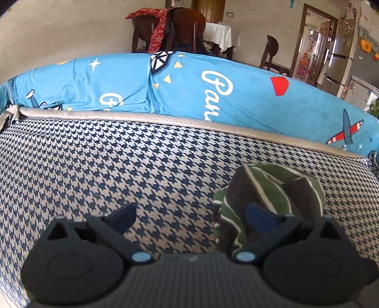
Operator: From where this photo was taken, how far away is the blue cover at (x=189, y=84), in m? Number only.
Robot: 0.421
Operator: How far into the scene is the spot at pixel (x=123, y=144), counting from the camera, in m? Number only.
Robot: 0.373
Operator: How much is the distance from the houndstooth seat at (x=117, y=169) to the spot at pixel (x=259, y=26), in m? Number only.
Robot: 4.121
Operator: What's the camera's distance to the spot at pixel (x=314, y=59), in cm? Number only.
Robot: 316.1
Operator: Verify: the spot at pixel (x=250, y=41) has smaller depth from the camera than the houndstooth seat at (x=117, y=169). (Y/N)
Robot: N
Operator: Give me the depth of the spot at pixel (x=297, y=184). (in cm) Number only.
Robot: 20.8
